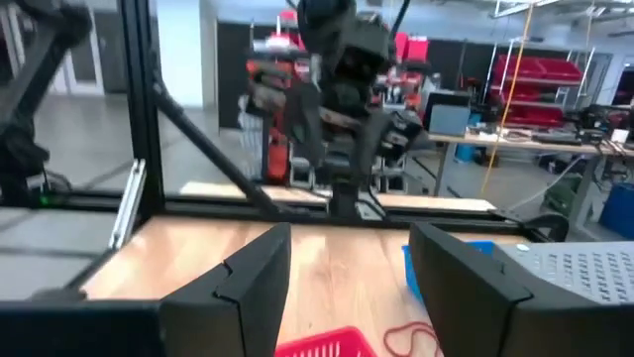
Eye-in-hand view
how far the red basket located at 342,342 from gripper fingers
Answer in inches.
8.9 inches
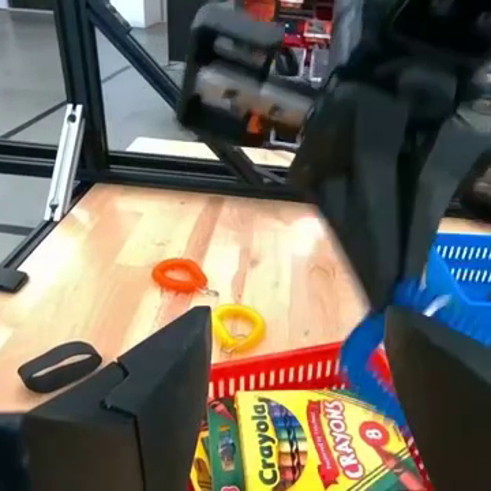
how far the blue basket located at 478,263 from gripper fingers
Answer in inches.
16.1 inches
